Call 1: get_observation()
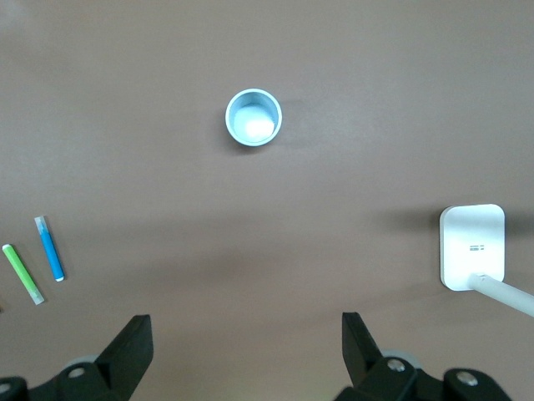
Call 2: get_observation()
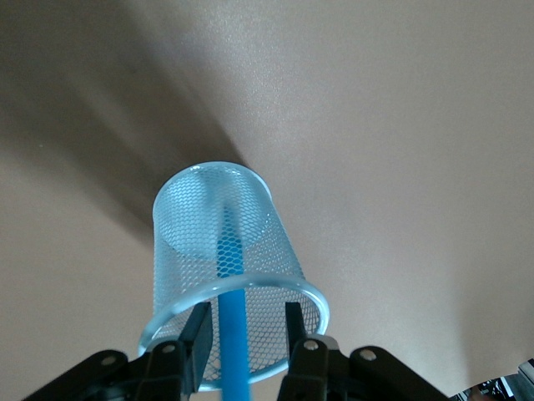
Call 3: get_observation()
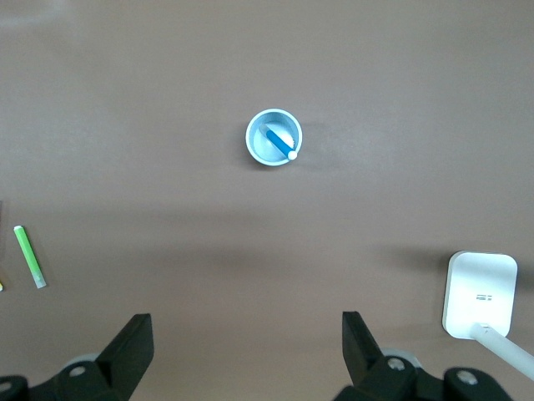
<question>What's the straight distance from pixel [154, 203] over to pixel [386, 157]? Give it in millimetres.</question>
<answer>The straight-line distance between pixel [154, 203] and pixel [386, 157] is 452 millimetres.</answer>
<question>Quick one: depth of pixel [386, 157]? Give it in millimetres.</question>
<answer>Pixel [386, 157] sits 602 millimetres from the camera.</answer>
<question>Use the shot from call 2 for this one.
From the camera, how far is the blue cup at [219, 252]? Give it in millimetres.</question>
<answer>The depth at the blue cup at [219, 252] is 135 millimetres.</answer>
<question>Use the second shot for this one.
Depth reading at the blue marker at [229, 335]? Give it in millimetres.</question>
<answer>Relative to the camera, the blue marker at [229, 335] sits at a depth of 145 millimetres.</answer>
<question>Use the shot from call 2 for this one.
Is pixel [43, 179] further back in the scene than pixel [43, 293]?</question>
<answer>nope</answer>
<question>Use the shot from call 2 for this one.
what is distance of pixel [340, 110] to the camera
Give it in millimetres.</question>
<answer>In camera coordinates, pixel [340, 110] has a depth of 195 millimetres.</answer>
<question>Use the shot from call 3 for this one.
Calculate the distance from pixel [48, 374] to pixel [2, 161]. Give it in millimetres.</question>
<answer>Straight-line distance, pixel [48, 374] to pixel [2, 161]: 452 millimetres.</answer>
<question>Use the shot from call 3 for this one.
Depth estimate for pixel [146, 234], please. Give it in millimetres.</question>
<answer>The camera's distance to pixel [146, 234] comes out to 637 millimetres.</answer>
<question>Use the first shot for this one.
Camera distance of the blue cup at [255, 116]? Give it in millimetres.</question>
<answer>The camera's distance to the blue cup at [255, 116] comes out to 602 millimetres.</answer>
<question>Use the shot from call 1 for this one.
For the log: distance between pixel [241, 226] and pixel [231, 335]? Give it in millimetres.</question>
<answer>The actual distance between pixel [241, 226] and pixel [231, 335] is close to 228 millimetres.</answer>
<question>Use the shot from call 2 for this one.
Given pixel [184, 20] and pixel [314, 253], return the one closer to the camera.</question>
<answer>Of pixel [184, 20] and pixel [314, 253], the one in front from the camera's view is pixel [184, 20].</answer>
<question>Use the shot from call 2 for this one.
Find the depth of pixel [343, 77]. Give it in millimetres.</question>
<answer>Seen from the camera, pixel [343, 77] lies at a depth of 184 millimetres.</answer>
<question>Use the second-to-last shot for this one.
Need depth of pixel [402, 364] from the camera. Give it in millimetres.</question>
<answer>From the lens, pixel [402, 364] is about 103 millimetres away.</answer>
